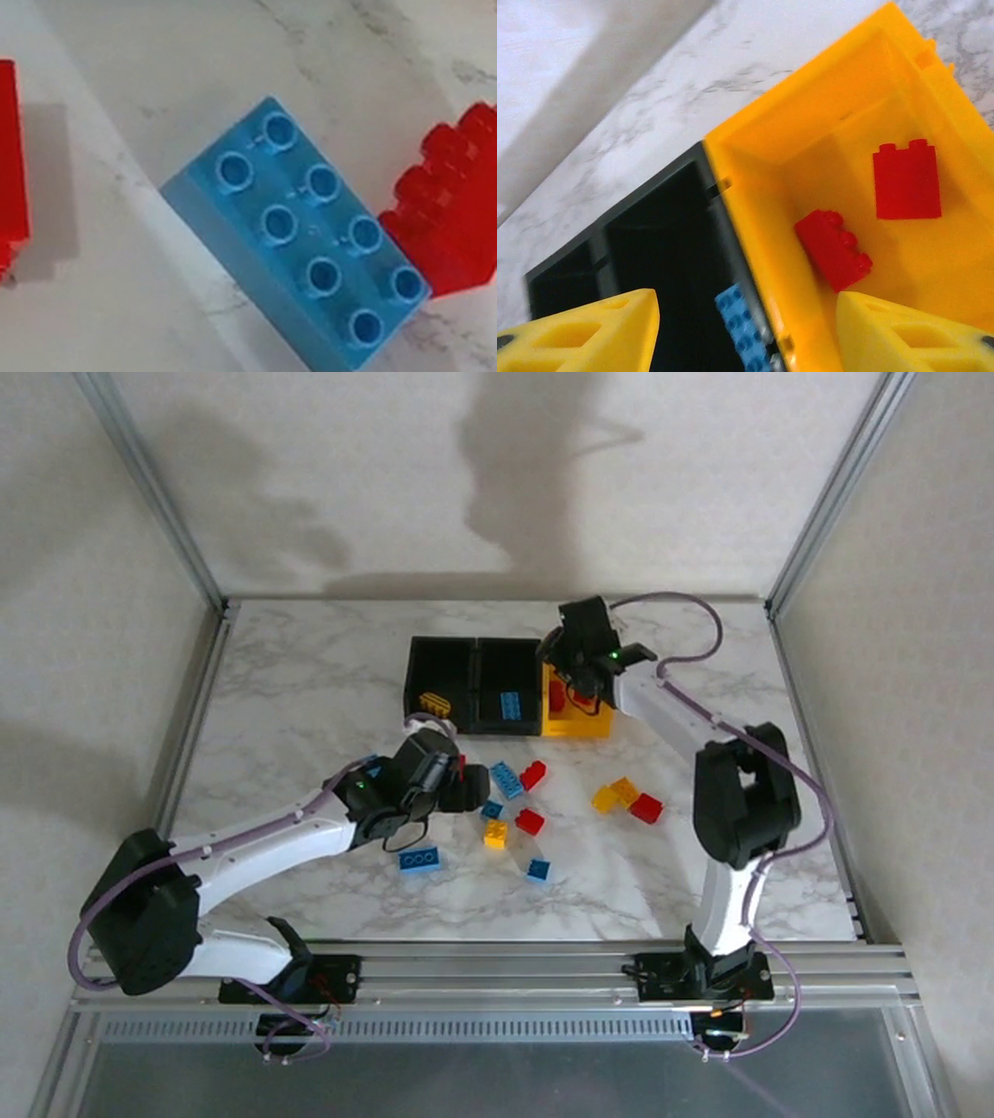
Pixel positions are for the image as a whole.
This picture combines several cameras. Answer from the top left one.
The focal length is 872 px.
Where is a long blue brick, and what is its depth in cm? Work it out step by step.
Position in the image: (300, 233)
Opposite edges: (215, 142), (384, 342)
Apparent size = sqrt((384 - 215)**2 + (342 - 142)**2) = 262 px
Actual size ~ 6.1 cm
Distance from the camera = focal length * actual size / apparent size = 872 * 6.1 / 262 = 20.3 cm
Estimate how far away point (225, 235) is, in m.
0.21
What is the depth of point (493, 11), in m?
0.26
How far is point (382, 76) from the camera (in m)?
0.24
